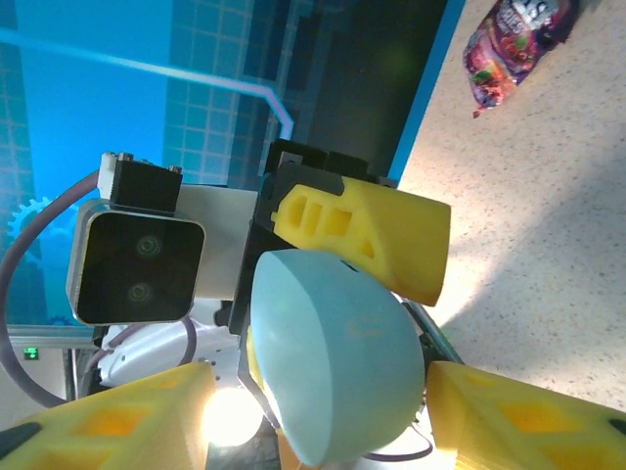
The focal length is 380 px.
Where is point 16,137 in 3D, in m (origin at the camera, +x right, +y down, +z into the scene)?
(-0.452, -0.153, 0.574)

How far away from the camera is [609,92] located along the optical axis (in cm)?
34.8

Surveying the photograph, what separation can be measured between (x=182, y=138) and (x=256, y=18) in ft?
0.721

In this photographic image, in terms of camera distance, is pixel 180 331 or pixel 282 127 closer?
pixel 180 331

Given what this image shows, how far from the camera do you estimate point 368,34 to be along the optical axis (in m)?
0.615

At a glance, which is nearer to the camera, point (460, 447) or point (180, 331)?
point (460, 447)

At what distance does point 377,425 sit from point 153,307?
10.0cm

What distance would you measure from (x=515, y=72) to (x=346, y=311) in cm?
45.7

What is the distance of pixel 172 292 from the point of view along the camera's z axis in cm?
14.6

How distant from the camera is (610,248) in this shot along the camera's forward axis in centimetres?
33.4

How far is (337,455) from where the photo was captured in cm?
7.6

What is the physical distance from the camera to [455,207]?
0.537 metres

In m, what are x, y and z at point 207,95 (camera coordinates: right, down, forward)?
(-0.170, -0.228, 0.607)

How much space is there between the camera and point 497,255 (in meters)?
0.455

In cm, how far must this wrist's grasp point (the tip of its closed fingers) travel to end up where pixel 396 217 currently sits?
4.5

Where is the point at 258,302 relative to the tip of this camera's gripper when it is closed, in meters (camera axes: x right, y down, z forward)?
(-0.016, -0.018, 0.008)

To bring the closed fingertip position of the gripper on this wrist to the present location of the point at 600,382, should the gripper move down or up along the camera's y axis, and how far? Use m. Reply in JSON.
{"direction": "down", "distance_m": 0.091}

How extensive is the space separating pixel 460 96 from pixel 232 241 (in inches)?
19.56

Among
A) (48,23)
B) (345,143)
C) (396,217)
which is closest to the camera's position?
(396,217)

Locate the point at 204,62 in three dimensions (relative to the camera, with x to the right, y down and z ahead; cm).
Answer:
(-16.7, -27.0, 58.2)

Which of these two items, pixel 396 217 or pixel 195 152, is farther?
pixel 195 152

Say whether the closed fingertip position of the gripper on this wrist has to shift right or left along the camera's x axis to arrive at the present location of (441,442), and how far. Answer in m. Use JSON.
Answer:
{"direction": "right", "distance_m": 0.026}

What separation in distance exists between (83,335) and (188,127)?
46.6 centimetres

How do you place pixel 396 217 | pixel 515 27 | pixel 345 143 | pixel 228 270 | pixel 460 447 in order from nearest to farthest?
pixel 460 447, pixel 396 217, pixel 228 270, pixel 515 27, pixel 345 143

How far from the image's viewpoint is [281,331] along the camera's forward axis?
0.286ft

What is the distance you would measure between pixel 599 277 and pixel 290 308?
367mm

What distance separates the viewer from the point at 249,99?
0.624 metres
